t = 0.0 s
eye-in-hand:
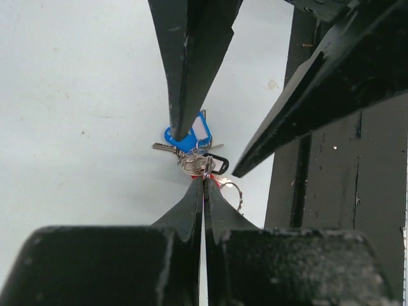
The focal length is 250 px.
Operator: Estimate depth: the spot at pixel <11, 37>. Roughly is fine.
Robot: 36 cm.
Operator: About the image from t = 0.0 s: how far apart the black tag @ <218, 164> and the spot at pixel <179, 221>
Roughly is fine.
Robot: 23 cm.
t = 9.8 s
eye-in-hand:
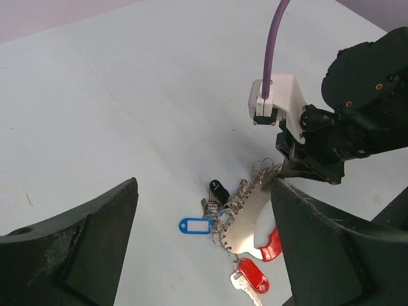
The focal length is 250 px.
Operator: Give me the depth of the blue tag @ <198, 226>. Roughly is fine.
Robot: 35 cm.
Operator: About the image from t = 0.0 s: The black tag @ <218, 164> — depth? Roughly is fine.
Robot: 31 cm.
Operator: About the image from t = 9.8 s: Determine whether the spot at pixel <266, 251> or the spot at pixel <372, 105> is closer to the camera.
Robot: The spot at pixel <372, 105>.
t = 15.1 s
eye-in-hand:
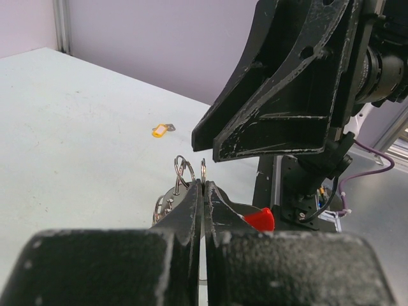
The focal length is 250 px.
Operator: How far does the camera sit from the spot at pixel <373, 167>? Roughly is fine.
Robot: 67 cm.
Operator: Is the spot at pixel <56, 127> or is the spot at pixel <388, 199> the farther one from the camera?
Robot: The spot at pixel <388, 199>.
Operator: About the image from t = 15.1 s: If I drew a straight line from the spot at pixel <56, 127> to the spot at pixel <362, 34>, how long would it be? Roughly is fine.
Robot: 51 cm.
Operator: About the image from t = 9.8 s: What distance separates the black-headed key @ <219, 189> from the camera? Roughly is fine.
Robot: 37 cm.
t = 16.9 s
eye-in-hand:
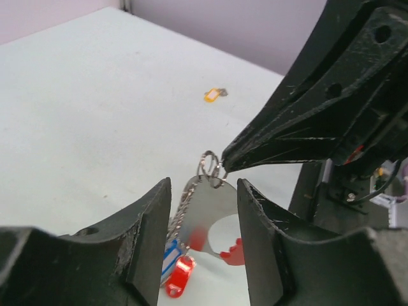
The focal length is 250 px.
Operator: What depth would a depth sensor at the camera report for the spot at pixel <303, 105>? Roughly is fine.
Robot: 14 cm.
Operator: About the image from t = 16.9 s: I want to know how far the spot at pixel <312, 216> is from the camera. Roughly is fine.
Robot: 39 cm.
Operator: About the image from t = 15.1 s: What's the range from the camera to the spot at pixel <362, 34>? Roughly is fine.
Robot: 15 cm.
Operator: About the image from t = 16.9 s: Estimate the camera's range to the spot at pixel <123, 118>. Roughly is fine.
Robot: 47 cm.
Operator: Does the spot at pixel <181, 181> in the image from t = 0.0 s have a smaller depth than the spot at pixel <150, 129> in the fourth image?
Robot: Yes.
